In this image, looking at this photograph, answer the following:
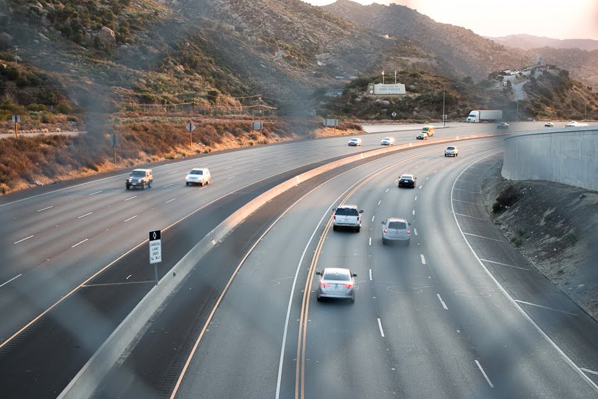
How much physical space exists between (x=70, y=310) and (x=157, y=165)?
145 feet

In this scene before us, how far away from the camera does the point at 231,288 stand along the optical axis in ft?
80.1

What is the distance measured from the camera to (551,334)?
2032 cm

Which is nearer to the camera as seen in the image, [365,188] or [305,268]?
[305,268]

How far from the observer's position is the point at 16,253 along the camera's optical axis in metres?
27.7

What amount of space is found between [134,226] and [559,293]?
902 inches

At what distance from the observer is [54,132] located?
66.6 metres

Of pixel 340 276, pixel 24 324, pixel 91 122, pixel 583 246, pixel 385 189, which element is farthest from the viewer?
pixel 91 122

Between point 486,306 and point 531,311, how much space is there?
1.65 m

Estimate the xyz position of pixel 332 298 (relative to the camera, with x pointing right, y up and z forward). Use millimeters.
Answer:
(1293, -3858, 23069)

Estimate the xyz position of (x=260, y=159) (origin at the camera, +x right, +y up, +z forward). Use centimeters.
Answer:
(-463, 486, 7111)

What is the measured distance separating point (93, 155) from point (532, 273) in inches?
1755

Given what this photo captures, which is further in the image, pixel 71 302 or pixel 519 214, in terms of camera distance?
pixel 519 214

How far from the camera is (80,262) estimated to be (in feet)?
87.6

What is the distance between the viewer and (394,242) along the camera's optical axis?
111 feet

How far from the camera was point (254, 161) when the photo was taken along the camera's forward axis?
6947cm

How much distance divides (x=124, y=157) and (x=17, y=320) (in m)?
46.1

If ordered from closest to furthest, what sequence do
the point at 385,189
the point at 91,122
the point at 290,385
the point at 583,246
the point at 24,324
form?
the point at 290,385
the point at 24,324
the point at 583,246
the point at 385,189
the point at 91,122

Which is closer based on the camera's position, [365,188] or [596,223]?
[596,223]

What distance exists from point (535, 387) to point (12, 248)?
78.9ft

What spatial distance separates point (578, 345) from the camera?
63.4 feet

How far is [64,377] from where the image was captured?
15053mm

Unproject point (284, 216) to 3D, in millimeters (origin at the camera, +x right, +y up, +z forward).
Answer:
(-994, -1164, 40307)
